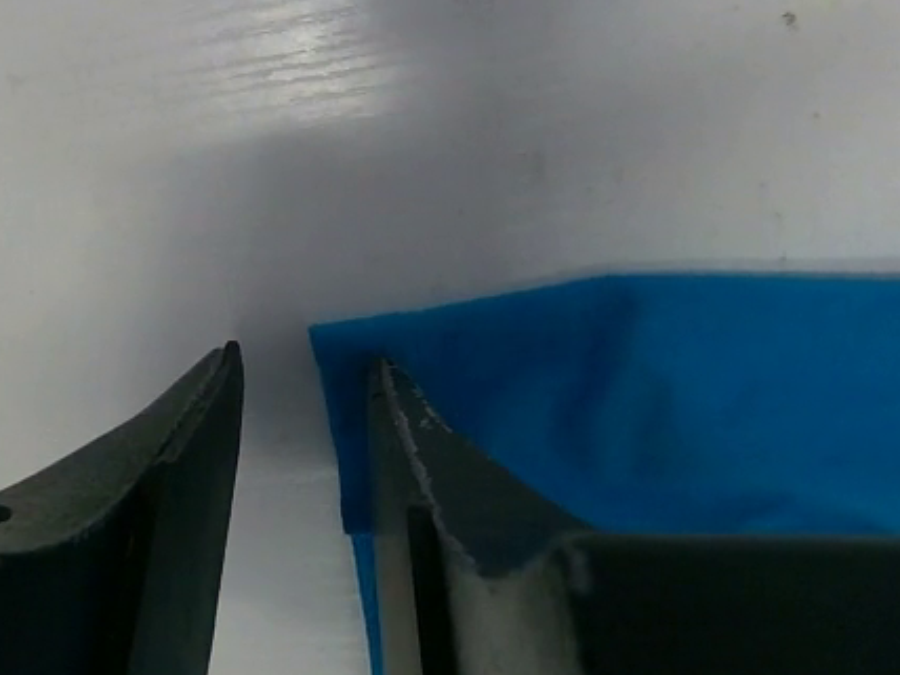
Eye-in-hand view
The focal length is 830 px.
Compared with the jaws, the blue t-shirt at pixel (762, 392) is off to the right.
